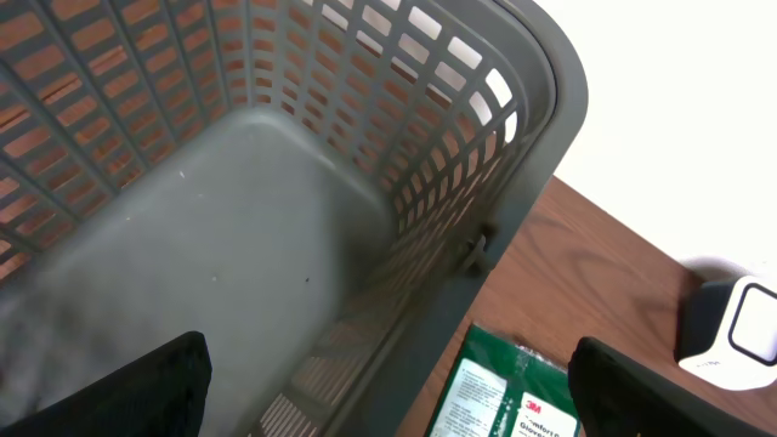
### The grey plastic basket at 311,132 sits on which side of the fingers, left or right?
Left

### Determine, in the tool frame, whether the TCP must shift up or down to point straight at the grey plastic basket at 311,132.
Down

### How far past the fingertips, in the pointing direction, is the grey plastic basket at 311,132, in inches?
14.8 inches

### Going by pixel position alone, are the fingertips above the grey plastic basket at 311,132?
No

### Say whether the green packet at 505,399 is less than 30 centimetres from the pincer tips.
No

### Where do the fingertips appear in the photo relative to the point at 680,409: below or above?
Above

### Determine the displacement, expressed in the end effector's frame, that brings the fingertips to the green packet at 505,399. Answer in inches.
Right 4.6 inches, down 10.6 inches, forward 8.2 inches

